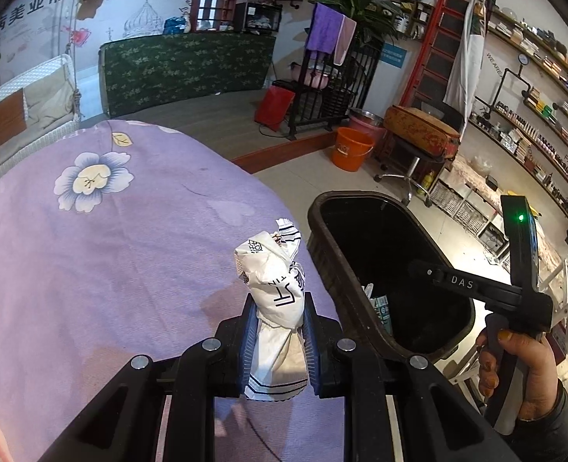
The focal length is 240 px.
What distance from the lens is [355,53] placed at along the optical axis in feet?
5.660

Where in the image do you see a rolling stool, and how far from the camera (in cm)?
(416, 151), 133.7 cm

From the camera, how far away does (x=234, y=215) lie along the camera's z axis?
0.234 metres

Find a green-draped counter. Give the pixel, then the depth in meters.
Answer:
(186, 72), 1.802 meters

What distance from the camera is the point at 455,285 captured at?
0.172 m

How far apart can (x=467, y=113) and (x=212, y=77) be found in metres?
2.369

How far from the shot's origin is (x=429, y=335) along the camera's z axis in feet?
1.140

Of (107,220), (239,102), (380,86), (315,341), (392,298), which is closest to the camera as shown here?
(315,341)

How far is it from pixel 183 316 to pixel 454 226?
1978 mm

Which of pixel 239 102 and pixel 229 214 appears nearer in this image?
pixel 229 214

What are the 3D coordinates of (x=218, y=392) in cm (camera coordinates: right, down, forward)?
(-2.1, 5.2, 6.2)

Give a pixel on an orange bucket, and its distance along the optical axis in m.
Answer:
(351,147), 1.592 m

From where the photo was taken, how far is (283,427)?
0.379 feet

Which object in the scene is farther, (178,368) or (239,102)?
(239,102)

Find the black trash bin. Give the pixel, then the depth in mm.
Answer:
(361, 258), 508 mm

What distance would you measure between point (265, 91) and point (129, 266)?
2943mm

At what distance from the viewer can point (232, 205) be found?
24.2cm

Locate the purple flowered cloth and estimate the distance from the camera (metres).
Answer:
[105,251], 0.189 metres

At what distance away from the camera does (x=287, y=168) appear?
157.5cm

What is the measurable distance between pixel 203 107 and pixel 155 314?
215.9cm

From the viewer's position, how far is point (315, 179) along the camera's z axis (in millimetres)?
1545

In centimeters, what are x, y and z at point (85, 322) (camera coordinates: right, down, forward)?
(-15.8, 7.1, 13.0)
